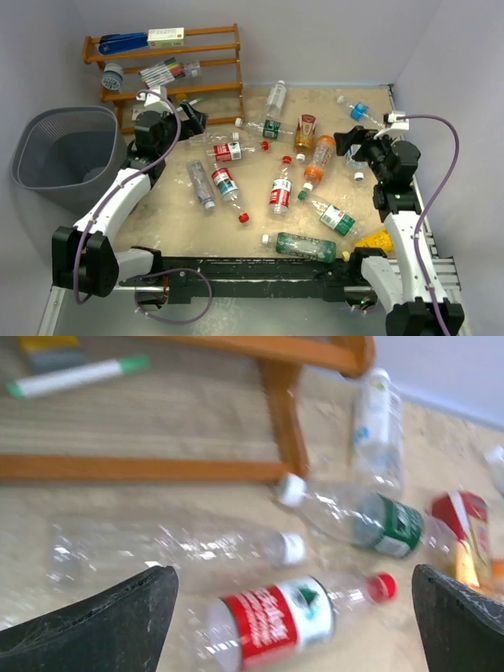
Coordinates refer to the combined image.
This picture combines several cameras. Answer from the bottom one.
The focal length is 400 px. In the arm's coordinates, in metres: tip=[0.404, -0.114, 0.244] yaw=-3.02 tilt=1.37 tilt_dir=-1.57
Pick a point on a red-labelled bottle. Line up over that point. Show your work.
Red-labelled bottle: at (275, 623)
Where the gripper would land: (160, 654)
Error right in the picture ≈ 0.072 m
Error up in the picture ≈ 0.021 m
Picture right, in the arm's axes = (cos(yaw), sin(yaw)) = (cos(-3.02), sin(-3.02)) = (-0.993, -0.121)
Picture up, in the arm's axes = (-sin(yaw), cos(yaw)) = (0.121, -0.993)
Move = error right · picture right + error up · picture up = 0.072 · (-0.993, -0.121) + 0.021 · (0.121, -0.993) = (-0.069, -0.030) m
New position = tip + move = (0.404, -0.114) + (-0.069, -0.030) = (0.335, -0.144) m
Distance to move = √((-0.069)² + (-0.030)²) = 0.075 m
Already lined up (within 0.02 m)? 0.075 ≥ 0.02, so no
